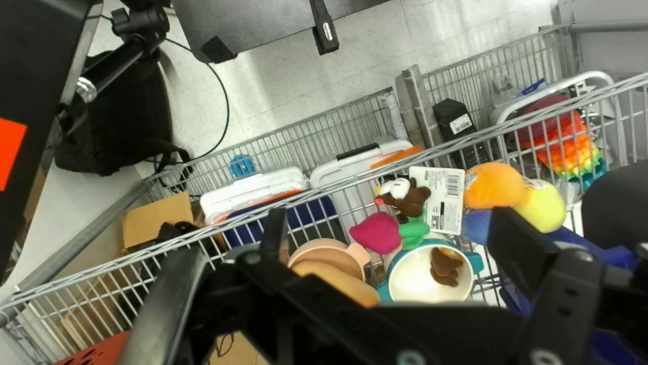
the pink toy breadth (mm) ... 63
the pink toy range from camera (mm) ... 546
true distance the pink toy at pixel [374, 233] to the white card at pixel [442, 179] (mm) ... 125
